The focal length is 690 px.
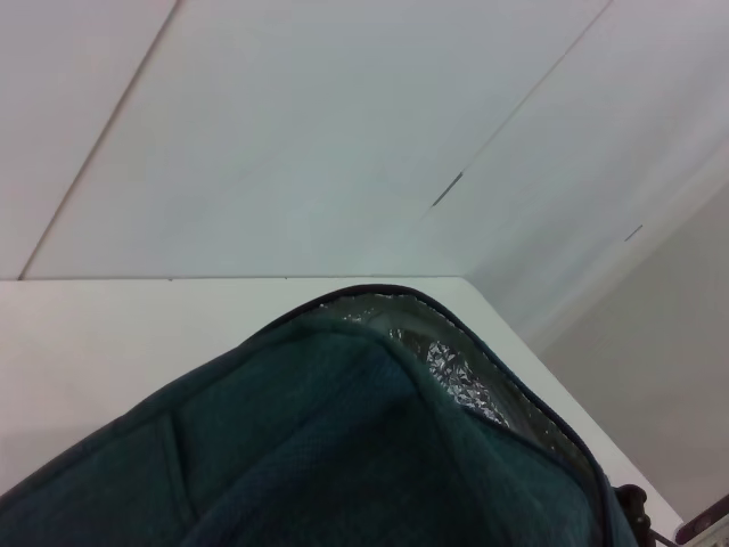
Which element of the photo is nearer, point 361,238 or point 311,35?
point 311,35

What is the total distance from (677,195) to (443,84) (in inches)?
37.24

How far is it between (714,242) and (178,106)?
149.6cm

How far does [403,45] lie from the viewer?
0.467 meters

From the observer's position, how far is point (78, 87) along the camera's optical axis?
0.343 m

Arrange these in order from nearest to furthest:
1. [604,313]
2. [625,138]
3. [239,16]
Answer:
[239,16] → [625,138] → [604,313]

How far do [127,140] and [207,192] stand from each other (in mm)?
84

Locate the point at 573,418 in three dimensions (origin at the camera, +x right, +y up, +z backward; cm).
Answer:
(25.3, -16.7, -81.7)

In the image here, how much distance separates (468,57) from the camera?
0.524 m

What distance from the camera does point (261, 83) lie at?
41.6cm

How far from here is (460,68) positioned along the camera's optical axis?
53.0cm

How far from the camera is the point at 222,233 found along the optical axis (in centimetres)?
51.3

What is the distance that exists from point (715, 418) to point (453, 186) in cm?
124.1

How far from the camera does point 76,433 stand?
37.4 cm

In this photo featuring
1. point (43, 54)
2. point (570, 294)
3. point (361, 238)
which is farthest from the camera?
point (570, 294)

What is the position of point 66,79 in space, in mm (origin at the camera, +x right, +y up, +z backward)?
(-139, 95, -335)

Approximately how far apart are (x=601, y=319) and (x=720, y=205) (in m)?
0.371

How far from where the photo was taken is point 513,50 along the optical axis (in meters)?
0.553

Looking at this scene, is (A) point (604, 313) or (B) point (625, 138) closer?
(B) point (625, 138)

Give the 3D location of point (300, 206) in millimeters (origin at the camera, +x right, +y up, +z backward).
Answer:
(-45, 55, -548)

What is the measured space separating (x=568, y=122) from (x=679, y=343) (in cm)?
109.7

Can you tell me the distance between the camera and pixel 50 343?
1.333ft

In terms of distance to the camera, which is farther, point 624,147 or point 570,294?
point 570,294
